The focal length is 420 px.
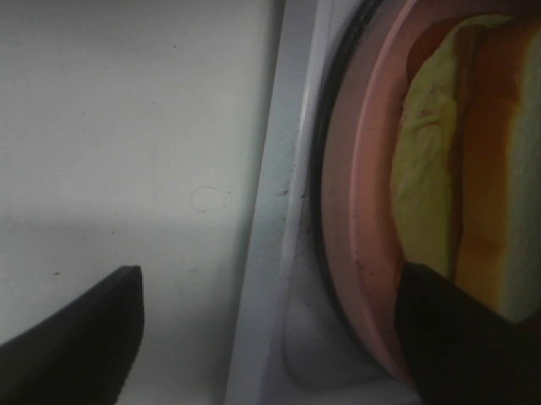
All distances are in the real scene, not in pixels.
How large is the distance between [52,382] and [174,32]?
163mm

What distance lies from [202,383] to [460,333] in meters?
0.17

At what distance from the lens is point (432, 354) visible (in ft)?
0.34

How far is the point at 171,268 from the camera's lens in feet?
0.68

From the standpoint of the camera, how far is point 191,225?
208 mm

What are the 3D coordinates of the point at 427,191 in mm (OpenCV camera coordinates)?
(69, -5, 187)

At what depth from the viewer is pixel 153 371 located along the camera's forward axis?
0.21m

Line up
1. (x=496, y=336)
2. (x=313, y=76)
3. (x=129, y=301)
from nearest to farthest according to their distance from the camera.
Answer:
1. (x=496, y=336)
2. (x=129, y=301)
3. (x=313, y=76)

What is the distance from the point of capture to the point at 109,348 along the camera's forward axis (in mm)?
97

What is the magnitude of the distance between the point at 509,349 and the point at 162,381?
175 mm

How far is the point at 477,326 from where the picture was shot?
0.280 feet

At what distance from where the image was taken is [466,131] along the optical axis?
186 millimetres

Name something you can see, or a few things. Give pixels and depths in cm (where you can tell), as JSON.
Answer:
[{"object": "plate", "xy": [364, 210]}, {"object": "sandwich", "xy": [475, 168], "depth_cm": 18.4}]

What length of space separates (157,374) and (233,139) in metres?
0.12

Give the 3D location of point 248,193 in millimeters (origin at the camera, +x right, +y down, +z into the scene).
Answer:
(-12, -5, 224)

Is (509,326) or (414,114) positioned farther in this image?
(414,114)

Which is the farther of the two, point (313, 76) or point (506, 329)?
point (313, 76)

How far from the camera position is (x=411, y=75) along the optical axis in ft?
0.58
